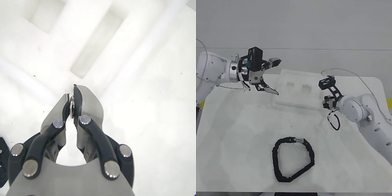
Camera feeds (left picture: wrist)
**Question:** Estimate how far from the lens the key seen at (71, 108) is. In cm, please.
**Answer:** Maybe 11.1 centimetres.

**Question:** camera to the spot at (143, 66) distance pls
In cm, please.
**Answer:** Somewhere near 19.4 centimetres.

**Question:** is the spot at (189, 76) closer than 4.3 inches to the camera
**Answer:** No

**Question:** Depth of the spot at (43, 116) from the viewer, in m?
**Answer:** 0.201 metres from the camera.

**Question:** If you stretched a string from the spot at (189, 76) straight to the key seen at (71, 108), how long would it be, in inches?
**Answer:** Just about 8.5 inches.

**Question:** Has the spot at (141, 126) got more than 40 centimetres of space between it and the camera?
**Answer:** No

